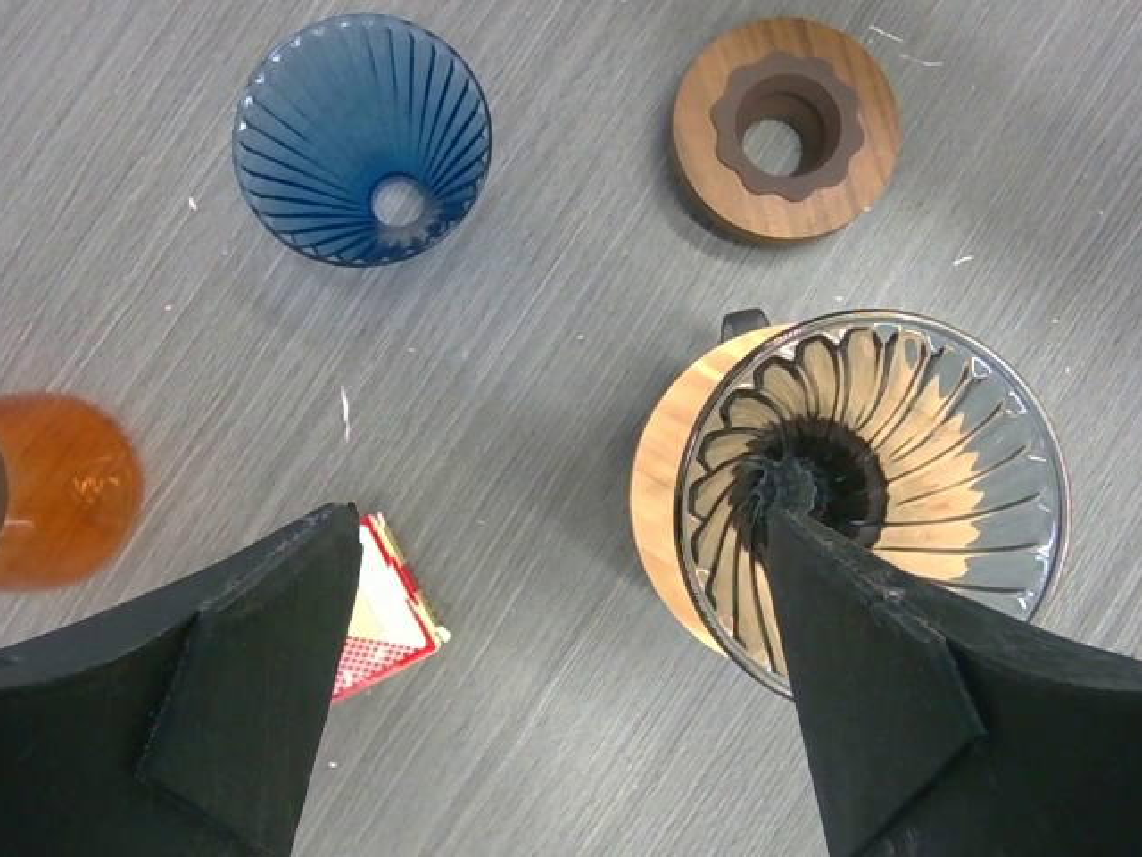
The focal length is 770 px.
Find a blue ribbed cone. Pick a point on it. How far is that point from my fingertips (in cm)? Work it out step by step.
Where the fingertips would meet: at (561, 525), depth ≈ 14.9 cm
Blue ribbed cone: at (361, 108), depth ≈ 31.3 cm
Forward = object depth − fingertip depth = 31.3 − 14.9 = 16.4 cm
Right of the fingertips ≈ -8.4 cm
Down from the fingertips ≈ -15.0 cm
Distance = √(forward² + right² + down²) = √(16.4² + (-8.4)² + (-15.0)²) = 23.8 cm
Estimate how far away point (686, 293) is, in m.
0.36
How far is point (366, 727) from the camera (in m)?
0.35
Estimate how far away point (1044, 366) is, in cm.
35.9
